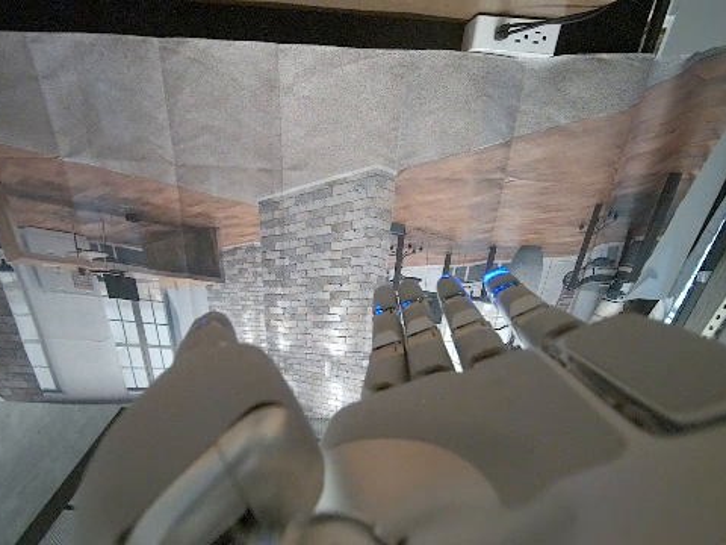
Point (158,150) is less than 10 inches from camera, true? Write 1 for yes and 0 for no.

0

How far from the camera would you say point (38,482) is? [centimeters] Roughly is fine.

Point (38,482) sits about 119 centimeters away.

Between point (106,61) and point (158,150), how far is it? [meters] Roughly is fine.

The distance is about 0.15 meters.

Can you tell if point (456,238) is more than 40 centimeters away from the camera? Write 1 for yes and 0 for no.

1

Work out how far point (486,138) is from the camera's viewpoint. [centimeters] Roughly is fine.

Around 66 centimeters.

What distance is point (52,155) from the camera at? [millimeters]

642 millimeters from the camera.

